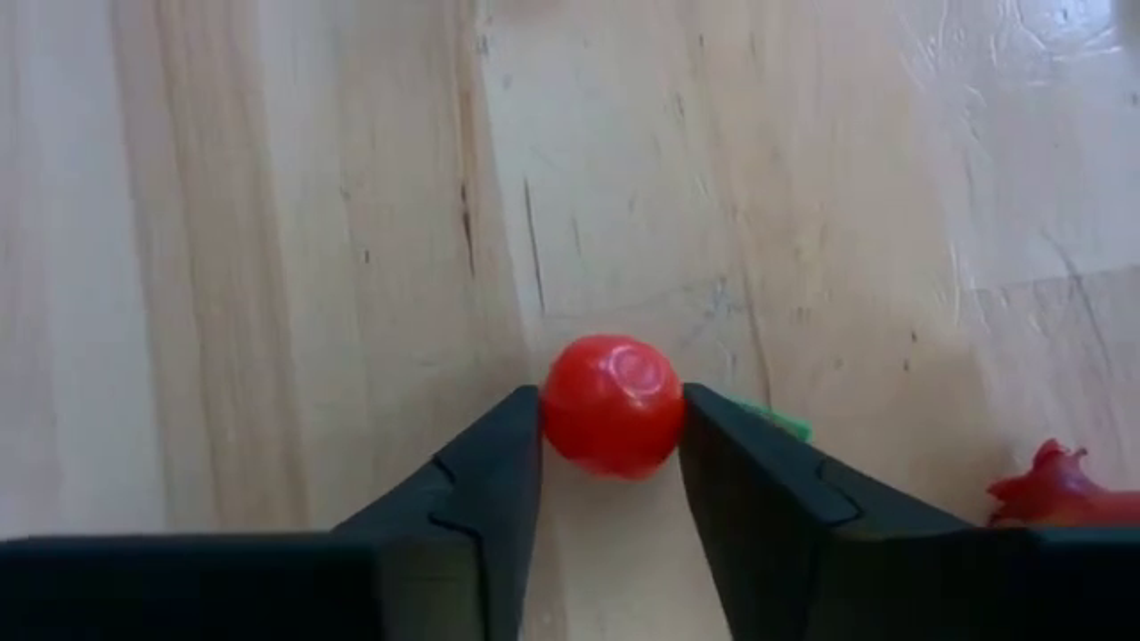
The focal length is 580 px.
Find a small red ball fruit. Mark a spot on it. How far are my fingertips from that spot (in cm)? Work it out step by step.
Where the fingertips would meet: at (620, 415), depth: about 10.9 cm
Small red ball fruit: at (611, 406), depth: about 9.4 cm
Forward = object depth - fingertip depth = 9.4 - 10.9 = -1.5 cm
Right of the fingertips: about -0.3 cm
Down from the fingertips: about -0.4 cm
Total distance = sqrt(forward^2 + right^2 + down^2) = sqrt((-1.5)^2 + (-0.3)^2 + (-0.4)^2) = 1.6 cm
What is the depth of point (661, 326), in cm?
11.2
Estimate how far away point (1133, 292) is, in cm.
11.8
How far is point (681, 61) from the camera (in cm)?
11.9
